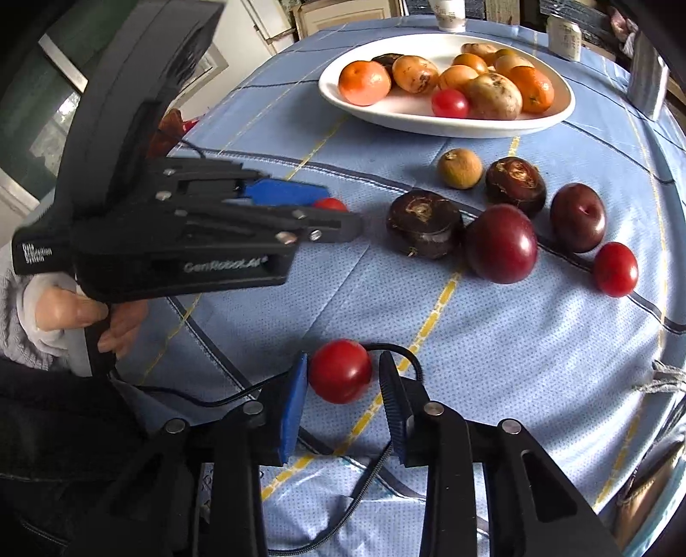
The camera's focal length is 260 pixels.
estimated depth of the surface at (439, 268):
5.5 in
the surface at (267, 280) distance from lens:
3.7 in
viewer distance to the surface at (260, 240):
3.5 in
